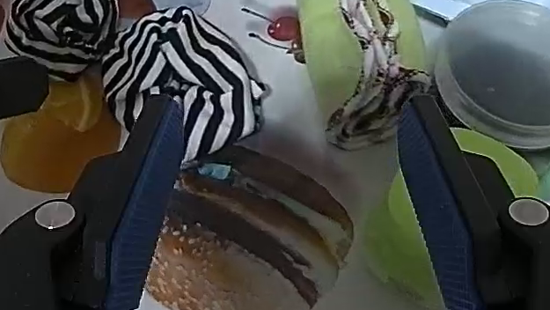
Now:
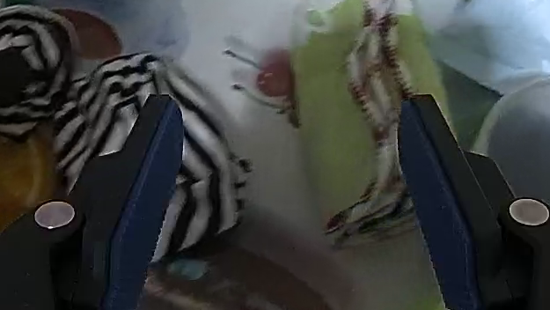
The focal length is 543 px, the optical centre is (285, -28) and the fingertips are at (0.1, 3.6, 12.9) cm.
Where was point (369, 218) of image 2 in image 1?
[360, 115]
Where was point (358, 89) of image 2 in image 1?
[348, 15]
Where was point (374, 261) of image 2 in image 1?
[368, 159]
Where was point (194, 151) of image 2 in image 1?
[219, 73]
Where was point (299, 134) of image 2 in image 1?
[304, 67]
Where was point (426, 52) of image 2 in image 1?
out of view
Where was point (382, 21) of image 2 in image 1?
out of view
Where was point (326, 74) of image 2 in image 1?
[325, 19]
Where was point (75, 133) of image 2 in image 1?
[119, 70]
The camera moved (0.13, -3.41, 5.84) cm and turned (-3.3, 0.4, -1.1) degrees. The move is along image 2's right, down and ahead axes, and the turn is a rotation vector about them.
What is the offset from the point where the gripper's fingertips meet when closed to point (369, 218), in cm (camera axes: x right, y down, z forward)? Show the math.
Same point in image 1: (360, 115)
Lens distortion: too large to triangulate
Depth by eye ≈ 16.5 cm
Right of the camera ≈ 2.8 cm
Down from the camera ≈ 8.1 cm
Offset = (right, down, depth) - fingertips = (2.8, 8.1, 16.5) - (0.1, 3.6, 12.9) = (2.7, 4.5, 3.6) cm
Would closing now pinch that exact spot? no
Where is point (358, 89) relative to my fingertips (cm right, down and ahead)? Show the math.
Same point in image 1: (348, 15)
Lens distortion: small
Without the rotation = (348, 15) rotated by (3.3, -0.4, 1.1) degrees = (343, -15)
Parallax in y = -15 - 89 = -104 px
Pixels from centre = -15 - (-28) = 13 px
Depth = (focal length × move down - pixels from centre × move ahead) / parallax = (543 × (-3.41) - 13 × 5.84) / (-104) = (-1851.63 - 75.92) / (-104) = -1927.55 / (-104) = 18.5 cm
Right of the camera = (x - centre x) × depth / focal length = (358 - 285) × 18.5 / 543 = 2.5 cm
Down from the camera = (y - centre y) × depth / focal length = (89 - (-28)) × 18.5 / 543 = 4.0 cm
Offset = (right, down, depth) - fingertips = (2.5, 4.0, 18.5) - (0.1, 3.6, 12.9) = (2.4, 0.4, 5.6) cm
Would closing now pinch that exact spot? no
